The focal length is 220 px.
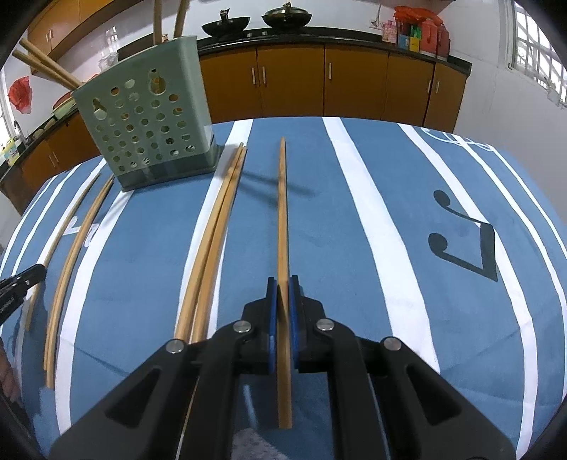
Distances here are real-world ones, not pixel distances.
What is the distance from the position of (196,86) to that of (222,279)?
17.1 cm

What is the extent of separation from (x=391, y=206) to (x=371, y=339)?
11.7 centimetres

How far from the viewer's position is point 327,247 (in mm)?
151

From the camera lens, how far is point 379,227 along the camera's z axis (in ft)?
0.525

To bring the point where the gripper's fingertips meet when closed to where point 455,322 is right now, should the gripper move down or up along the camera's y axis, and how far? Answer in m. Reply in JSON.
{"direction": "down", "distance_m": 0.026}

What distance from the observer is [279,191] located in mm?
186

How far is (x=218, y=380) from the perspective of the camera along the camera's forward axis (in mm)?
52

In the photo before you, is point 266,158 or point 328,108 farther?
point 328,108

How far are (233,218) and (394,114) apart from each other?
1558 millimetres

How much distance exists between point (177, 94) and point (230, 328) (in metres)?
0.185

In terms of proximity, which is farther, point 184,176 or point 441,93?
point 441,93

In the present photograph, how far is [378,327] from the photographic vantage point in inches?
4.39

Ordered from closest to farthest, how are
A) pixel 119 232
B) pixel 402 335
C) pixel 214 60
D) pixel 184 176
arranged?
pixel 402 335 → pixel 119 232 → pixel 184 176 → pixel 214 60

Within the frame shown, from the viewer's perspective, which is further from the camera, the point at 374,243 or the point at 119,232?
the point at 119,232

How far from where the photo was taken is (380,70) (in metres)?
0.982

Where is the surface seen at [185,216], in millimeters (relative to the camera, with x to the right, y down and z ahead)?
(-85, -13, 178)

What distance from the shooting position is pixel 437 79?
37.40 inches

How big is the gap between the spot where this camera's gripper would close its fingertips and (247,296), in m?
0.023

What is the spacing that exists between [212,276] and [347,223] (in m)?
0.106

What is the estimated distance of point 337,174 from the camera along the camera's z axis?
0.206 meters

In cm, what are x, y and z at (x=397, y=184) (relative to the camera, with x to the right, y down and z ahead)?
(11.6, -4.7, 19.5)

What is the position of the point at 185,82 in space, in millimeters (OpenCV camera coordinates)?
(-82, -125, 138)

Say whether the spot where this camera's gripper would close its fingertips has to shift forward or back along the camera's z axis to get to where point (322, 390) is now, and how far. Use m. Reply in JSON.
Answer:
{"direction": "back", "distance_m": 0.038}

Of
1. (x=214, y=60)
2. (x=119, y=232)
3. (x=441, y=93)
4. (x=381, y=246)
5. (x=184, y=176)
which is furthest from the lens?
(x=441, y=93)

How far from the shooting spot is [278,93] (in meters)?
1.112

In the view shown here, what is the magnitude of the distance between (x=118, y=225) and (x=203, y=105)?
0.150 meters

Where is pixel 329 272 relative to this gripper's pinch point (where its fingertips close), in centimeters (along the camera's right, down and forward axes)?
(3.0, -0.9, 0.9)
